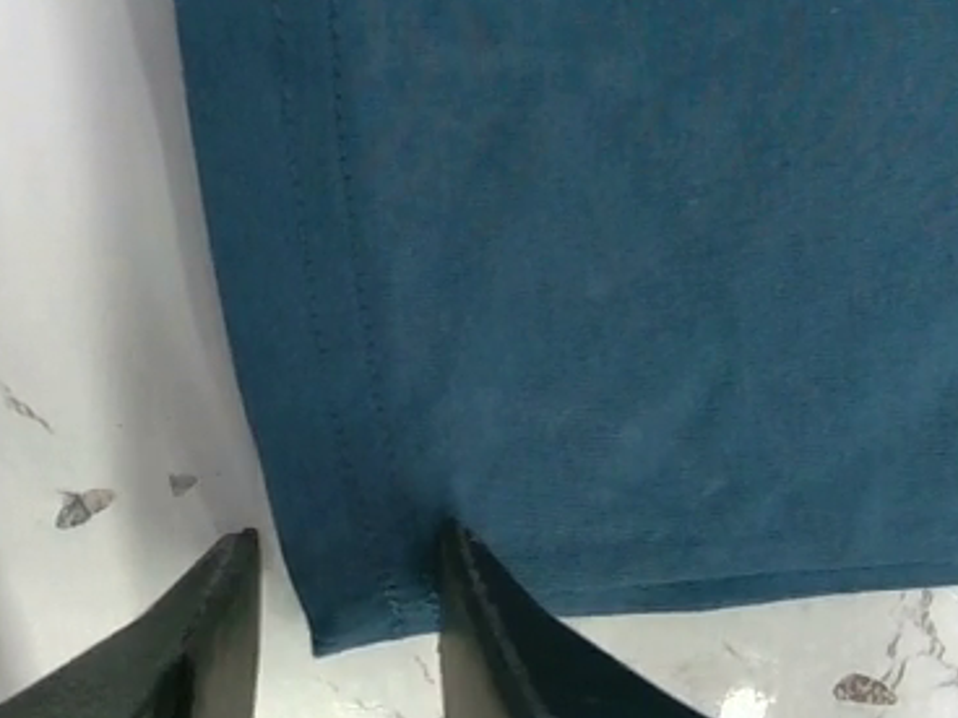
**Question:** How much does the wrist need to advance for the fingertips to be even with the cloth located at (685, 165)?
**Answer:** ~2.6 centimeters

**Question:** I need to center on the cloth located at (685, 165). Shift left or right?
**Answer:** right

